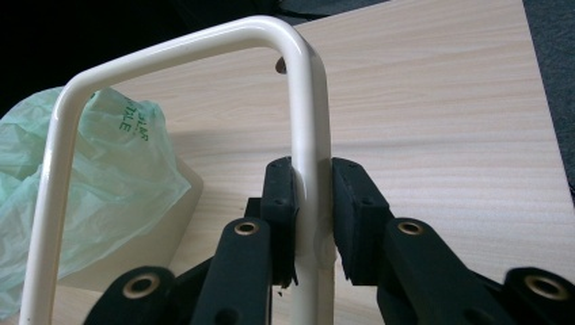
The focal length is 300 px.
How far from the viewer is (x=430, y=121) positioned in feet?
0.847

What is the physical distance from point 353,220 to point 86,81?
17.9 centimetres

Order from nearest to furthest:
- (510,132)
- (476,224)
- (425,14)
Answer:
1. (476,224)
2. (510,132)
3. (425,14)

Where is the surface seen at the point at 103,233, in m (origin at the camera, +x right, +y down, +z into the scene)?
(-0.132, 0.051, 0.211)

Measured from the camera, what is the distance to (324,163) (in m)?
0.098

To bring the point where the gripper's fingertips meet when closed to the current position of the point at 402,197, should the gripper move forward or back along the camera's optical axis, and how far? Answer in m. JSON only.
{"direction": "forward", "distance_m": 0.121}

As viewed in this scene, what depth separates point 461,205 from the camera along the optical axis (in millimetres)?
212

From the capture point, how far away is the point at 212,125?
391mm

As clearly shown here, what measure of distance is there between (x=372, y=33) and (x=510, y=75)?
162mm

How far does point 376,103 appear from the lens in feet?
0.967

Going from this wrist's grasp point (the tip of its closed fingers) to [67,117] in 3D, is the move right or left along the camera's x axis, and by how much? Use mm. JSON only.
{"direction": "left", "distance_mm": 140}

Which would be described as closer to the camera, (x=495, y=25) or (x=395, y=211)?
(x=395, y=211)

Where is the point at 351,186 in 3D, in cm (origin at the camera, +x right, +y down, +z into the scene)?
(1.9, 0.7, 8.4)

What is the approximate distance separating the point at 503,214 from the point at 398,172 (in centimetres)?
7.7

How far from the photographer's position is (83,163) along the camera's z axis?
0.212m

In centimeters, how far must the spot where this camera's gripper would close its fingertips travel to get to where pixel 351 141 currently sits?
18.1

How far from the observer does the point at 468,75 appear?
0.268 metres

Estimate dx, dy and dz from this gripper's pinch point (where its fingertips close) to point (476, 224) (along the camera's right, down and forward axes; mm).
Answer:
(122, 34, 89)

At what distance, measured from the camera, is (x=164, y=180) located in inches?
10.18

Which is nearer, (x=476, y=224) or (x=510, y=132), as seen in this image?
(x=476, y=224)

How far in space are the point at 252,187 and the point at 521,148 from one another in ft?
0.749

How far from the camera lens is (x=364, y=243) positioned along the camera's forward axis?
7.6cm

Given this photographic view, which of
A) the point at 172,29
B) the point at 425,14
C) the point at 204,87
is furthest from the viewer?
the point at 172,29

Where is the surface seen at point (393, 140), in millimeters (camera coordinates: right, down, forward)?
(97, -21, 264)

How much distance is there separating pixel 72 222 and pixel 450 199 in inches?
10.45

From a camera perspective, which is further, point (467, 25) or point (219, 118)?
point (219, 118)

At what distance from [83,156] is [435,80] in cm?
30.8
